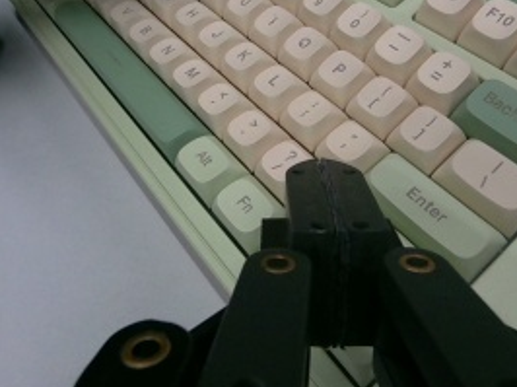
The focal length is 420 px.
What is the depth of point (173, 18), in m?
0.18
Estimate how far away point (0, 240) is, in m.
0.17
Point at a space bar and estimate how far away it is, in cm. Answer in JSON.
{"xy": [170, 123], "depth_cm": 15.4}
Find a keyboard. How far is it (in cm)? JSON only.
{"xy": [278, 55], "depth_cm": 16.3}
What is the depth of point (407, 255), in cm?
6.9
